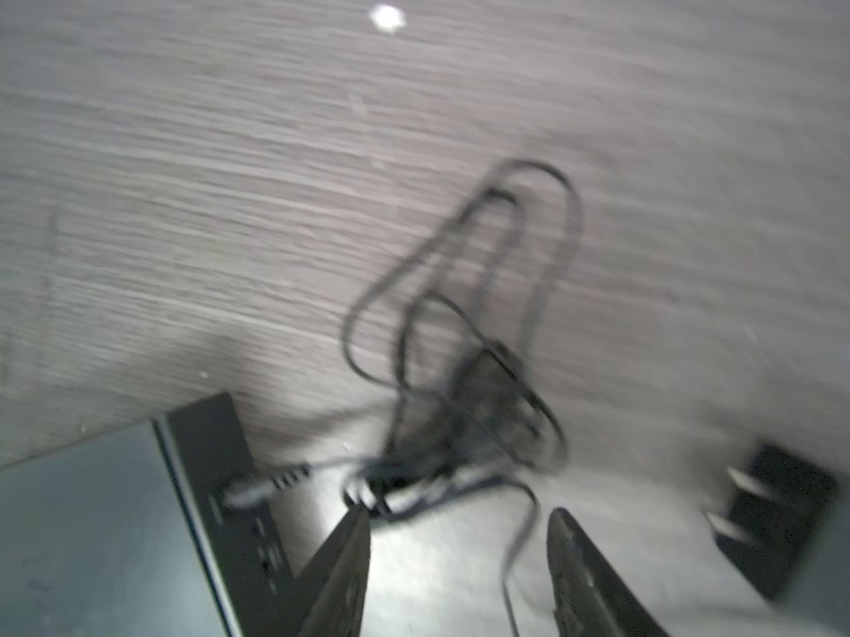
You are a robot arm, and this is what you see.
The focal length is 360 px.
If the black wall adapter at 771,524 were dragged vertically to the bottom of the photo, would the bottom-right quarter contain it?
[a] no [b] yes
b
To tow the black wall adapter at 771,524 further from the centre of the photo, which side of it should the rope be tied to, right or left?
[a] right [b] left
a
